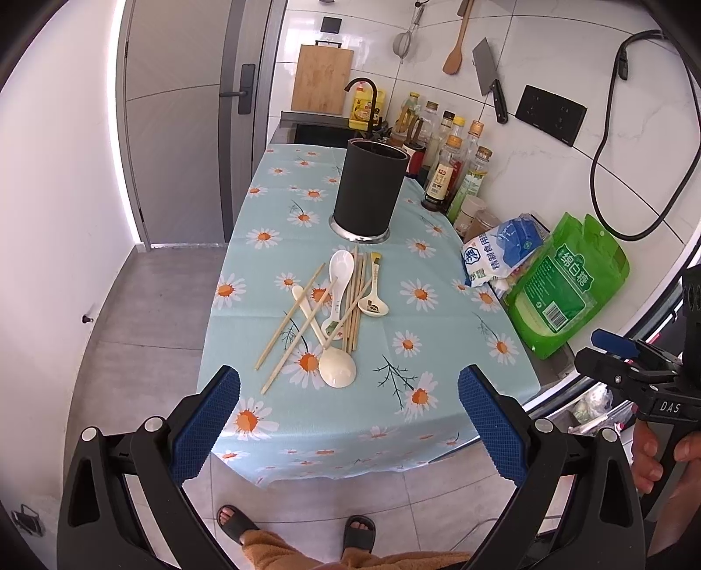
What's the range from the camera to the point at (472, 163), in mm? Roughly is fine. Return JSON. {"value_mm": 526}
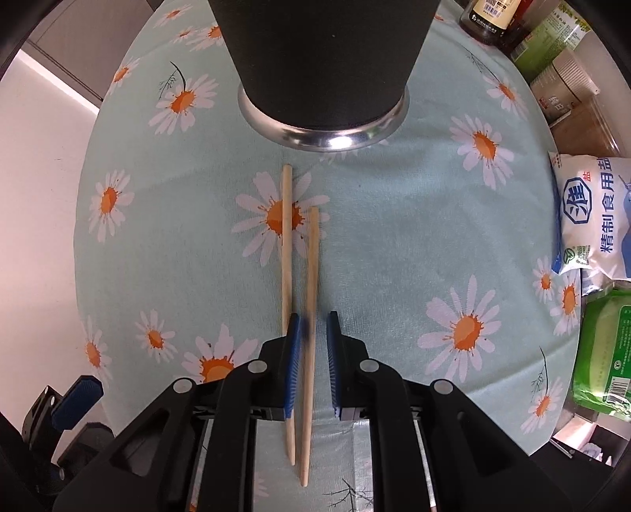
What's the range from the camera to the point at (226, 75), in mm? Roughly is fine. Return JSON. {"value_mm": 141}
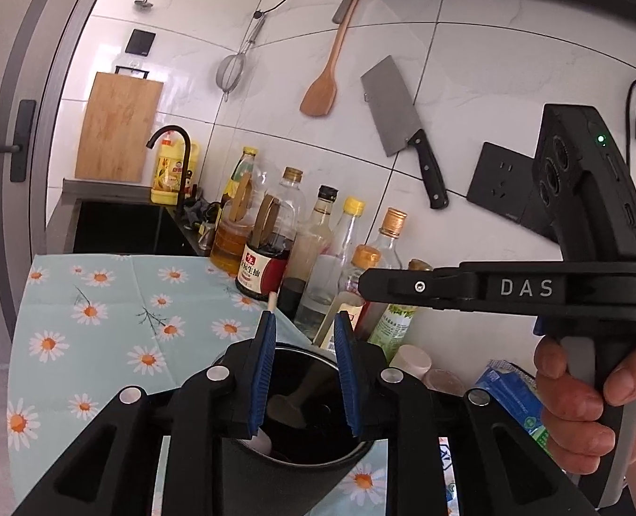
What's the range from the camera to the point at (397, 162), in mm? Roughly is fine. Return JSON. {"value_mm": 447}
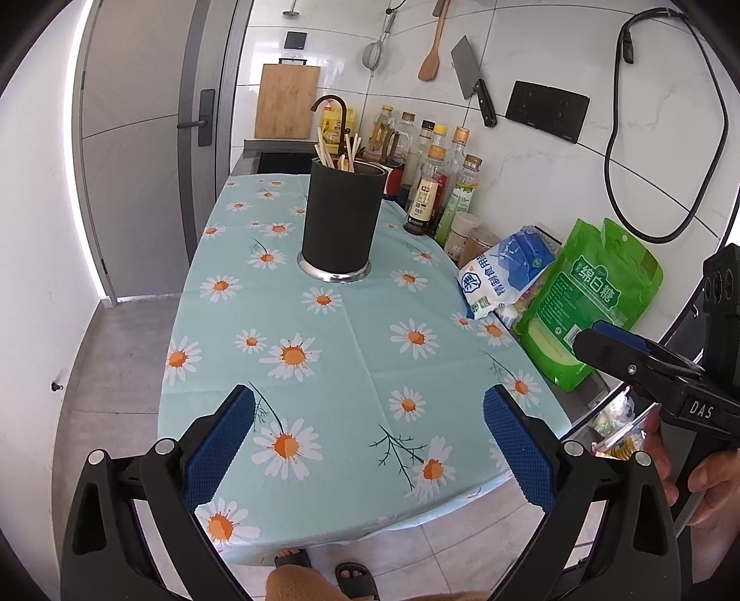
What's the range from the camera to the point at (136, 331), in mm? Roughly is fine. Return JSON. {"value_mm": 1220}
